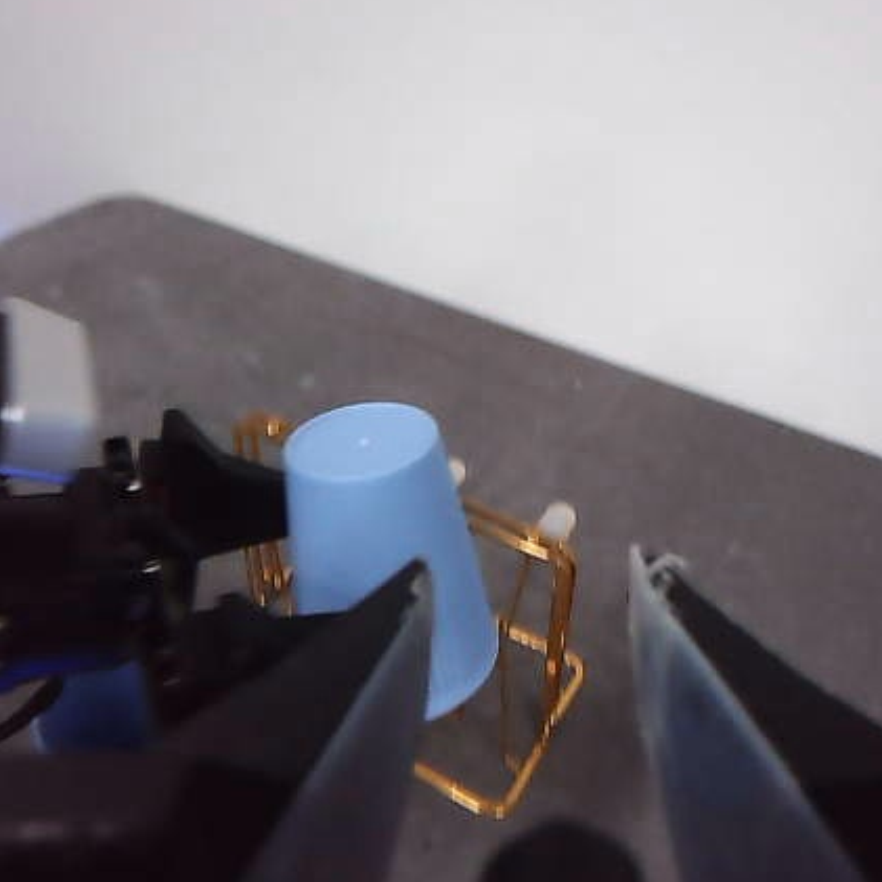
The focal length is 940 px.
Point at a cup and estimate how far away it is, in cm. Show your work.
Pixel: (371, 495)
Opposite edges: (292, 588), (470, 540)
Apparent size = sqrt((470 - 292)**2 + (588 - 540)**2) = 184 px
Actual size ~ 6.7 cm
Depth = focal length * actual size / apparent size = 940 * 6.7 / 184 = 34.2 cm
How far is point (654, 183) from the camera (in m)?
0.839
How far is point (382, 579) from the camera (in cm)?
33.0
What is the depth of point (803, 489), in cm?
83.8
